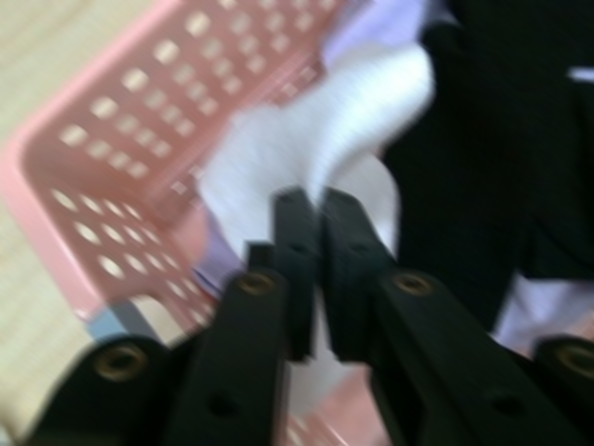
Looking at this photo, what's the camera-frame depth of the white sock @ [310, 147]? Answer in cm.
12.7
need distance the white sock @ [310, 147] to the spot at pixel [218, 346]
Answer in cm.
8.1
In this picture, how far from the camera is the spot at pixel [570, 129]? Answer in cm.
17.2
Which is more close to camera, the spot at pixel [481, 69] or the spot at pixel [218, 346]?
spot at pixel [218, 346]
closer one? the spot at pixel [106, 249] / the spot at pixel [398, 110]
spot at pixel [398, 110]
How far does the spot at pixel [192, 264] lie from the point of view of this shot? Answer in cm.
19.8
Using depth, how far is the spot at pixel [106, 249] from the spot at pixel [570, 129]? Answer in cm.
19.2
